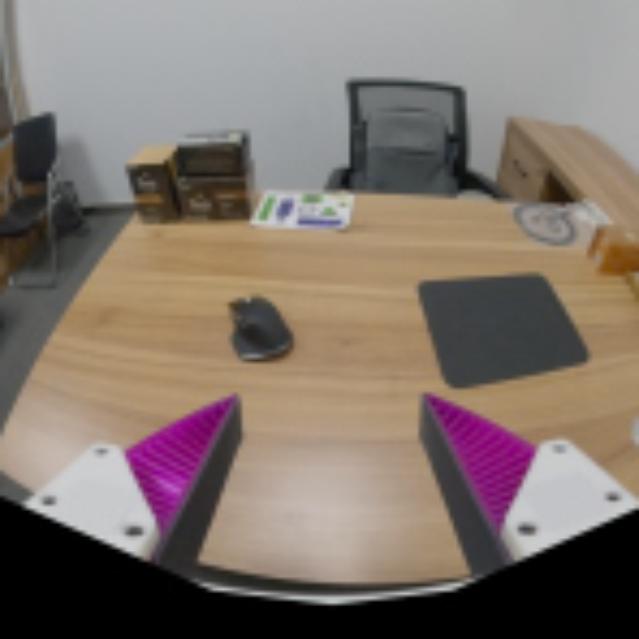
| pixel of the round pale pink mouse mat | no round pale pink mouse mat visible |
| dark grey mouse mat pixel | (502, 321) |
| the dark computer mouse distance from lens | 50.5 cm |
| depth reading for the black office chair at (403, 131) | 104.7 cm |
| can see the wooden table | yes |
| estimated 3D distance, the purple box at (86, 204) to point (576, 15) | purple box not found |
